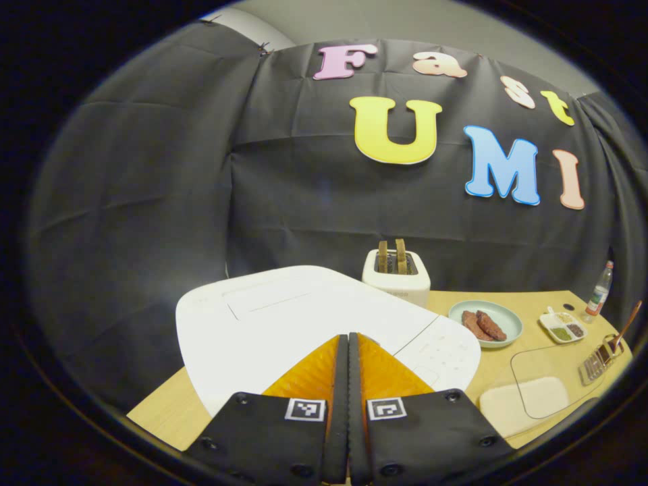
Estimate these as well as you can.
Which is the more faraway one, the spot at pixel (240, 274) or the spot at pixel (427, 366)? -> The spot at pixel (240, 274).
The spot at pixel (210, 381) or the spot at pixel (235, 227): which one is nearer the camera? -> The spot at pixel (210, 381).
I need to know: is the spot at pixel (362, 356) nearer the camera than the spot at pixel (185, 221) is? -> Yes.
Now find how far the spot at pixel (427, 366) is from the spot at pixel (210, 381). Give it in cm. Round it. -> 16 cm.
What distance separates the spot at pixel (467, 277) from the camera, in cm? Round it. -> 65 cm.
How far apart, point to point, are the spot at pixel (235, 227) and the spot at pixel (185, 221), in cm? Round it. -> 23 cm.
